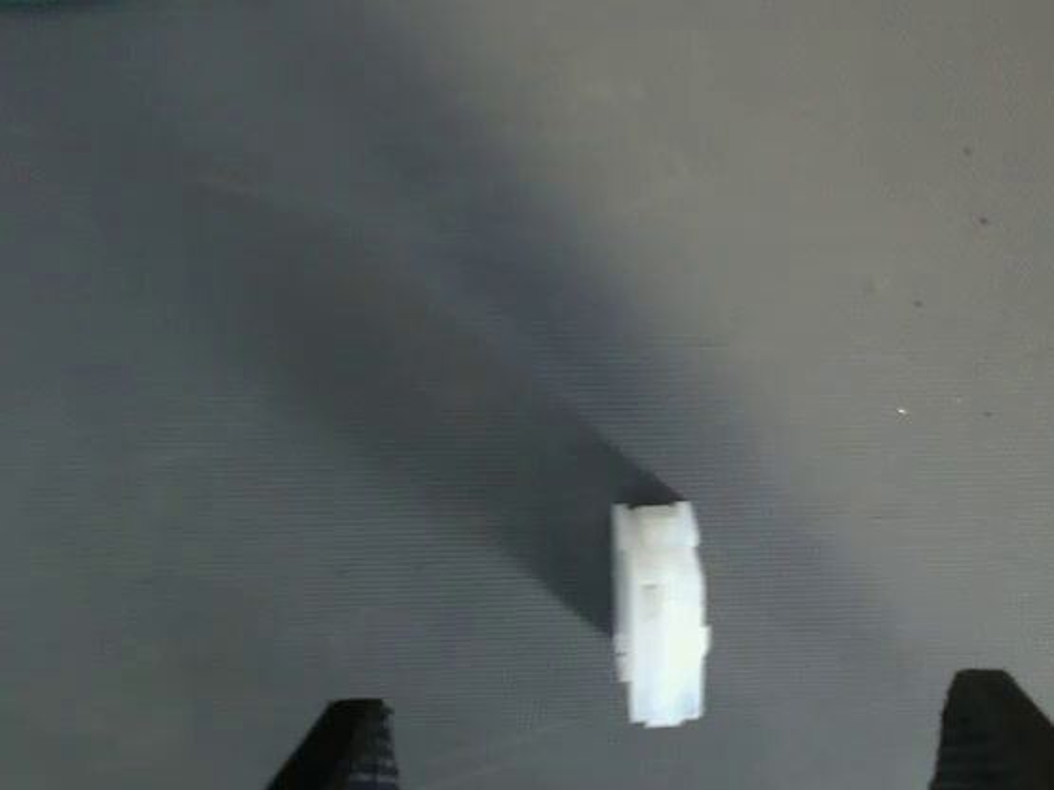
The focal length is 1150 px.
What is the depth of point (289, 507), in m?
0.17
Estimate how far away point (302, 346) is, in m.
0.17
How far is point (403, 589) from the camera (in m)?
0.18
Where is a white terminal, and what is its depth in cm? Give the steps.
Position in the image: (659, 637)
Edge pixels: (659, 506), (663, 726)
Apparent span = √((663 − 659)² + (726 − 506)²) = 220 px
Actual span ≈ 3.1 cm
Depth = focal length × actual span / apparent span = 1150 × 3.1 / 220 = 16.2 cm
